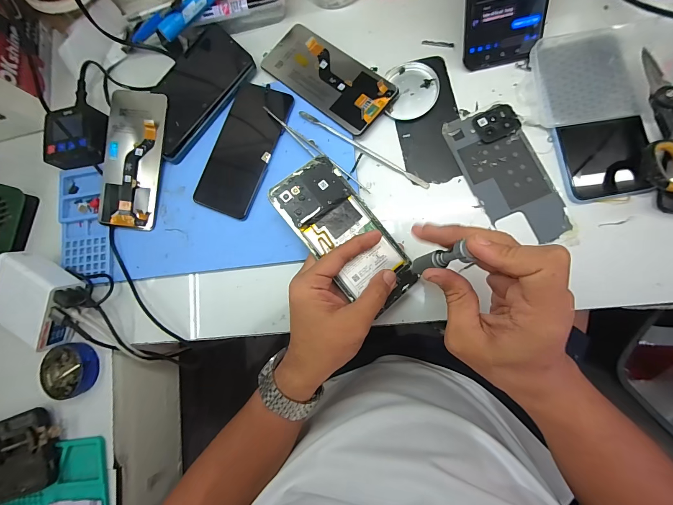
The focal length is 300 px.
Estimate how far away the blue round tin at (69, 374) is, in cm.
35.7
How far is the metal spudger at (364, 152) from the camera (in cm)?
33.9
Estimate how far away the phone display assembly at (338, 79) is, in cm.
35.7
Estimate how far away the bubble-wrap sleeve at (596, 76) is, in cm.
31.2
